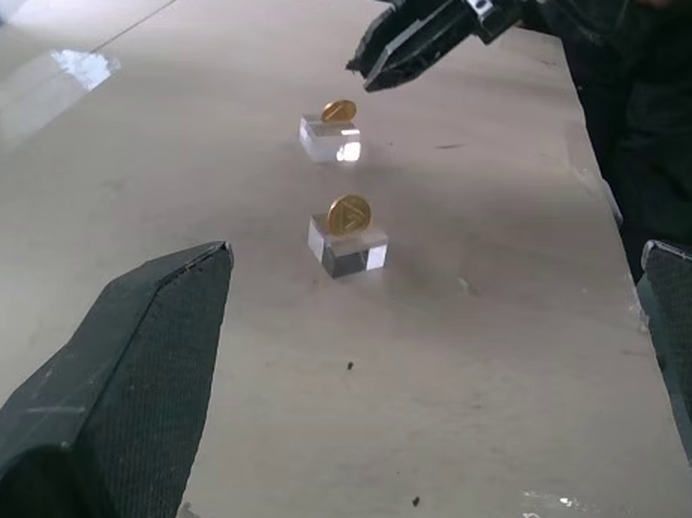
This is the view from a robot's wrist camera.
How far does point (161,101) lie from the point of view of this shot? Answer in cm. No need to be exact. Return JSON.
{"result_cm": 39}
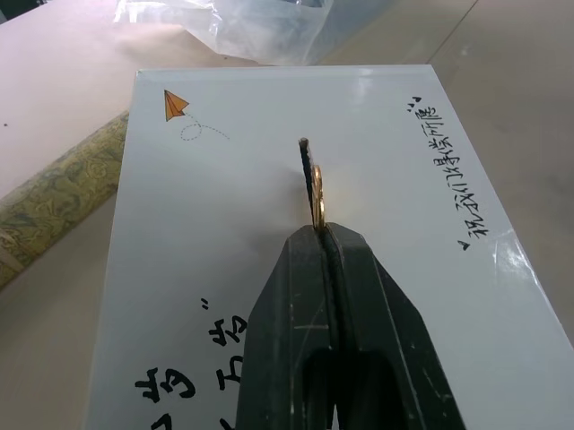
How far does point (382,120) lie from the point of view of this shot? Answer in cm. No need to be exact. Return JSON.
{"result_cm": 14}
